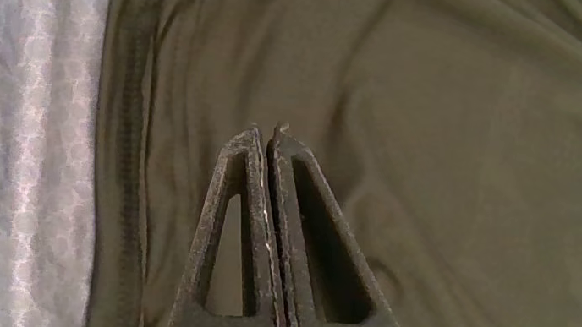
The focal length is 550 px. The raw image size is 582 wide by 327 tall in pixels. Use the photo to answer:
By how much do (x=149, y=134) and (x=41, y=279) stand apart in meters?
0.065

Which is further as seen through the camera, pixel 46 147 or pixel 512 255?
pixel 512 255

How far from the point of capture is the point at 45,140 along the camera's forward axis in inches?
6.91

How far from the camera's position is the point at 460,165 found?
0.910ft

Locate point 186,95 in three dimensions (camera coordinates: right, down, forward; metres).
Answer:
(-0.040, -0.026, 0.206)

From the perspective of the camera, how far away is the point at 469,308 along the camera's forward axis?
281 millimetres

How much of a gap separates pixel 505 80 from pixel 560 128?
1.81 inches

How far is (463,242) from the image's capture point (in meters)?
0.279

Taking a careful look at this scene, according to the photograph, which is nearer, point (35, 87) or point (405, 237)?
point (35, 87)

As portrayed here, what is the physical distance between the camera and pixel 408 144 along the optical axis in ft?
0.856

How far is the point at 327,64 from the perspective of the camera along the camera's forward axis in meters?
0.234

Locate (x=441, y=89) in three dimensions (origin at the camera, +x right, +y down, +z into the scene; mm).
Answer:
(69, -34, 271)

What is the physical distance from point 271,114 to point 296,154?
0.114 meters

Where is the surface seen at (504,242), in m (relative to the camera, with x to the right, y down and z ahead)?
(0.105, 0.040, 0.292)

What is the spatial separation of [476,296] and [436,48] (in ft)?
0.399

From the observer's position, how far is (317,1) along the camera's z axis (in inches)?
9.03

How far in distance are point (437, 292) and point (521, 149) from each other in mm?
87

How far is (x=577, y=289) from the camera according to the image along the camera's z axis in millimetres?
319

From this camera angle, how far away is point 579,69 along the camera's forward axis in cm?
31.3

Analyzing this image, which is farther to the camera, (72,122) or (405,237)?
(405,237)

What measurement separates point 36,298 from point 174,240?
0.192 ft
